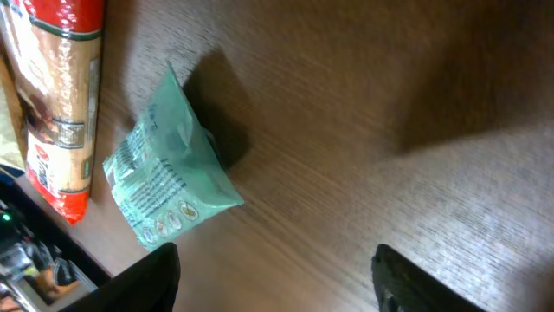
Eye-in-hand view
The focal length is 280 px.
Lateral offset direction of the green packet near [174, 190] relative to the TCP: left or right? left
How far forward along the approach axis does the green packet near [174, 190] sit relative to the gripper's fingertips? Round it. 5 cm
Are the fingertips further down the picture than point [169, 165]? yes
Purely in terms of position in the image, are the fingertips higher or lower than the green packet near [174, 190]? lower
